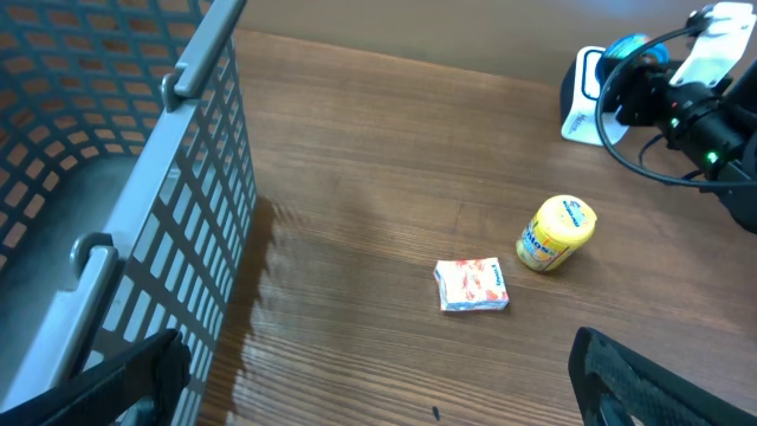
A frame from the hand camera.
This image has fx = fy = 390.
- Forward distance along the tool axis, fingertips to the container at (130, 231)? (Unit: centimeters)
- around 7.2 cm
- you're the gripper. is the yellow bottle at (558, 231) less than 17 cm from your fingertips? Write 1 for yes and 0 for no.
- 0
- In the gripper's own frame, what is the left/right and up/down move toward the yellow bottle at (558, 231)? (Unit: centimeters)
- right: 18.6 cm and down: 11.8 cm
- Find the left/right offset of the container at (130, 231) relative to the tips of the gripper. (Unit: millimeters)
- left: 106 mm
